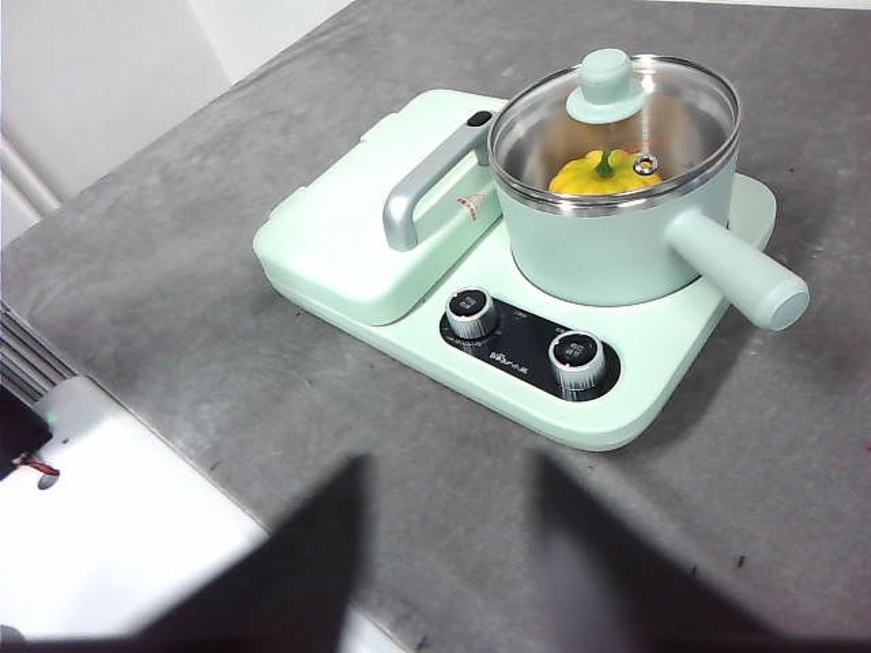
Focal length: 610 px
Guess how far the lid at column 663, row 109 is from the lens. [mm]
403 mm
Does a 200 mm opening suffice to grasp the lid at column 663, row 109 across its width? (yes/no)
yes
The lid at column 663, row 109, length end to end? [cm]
15.1 cm
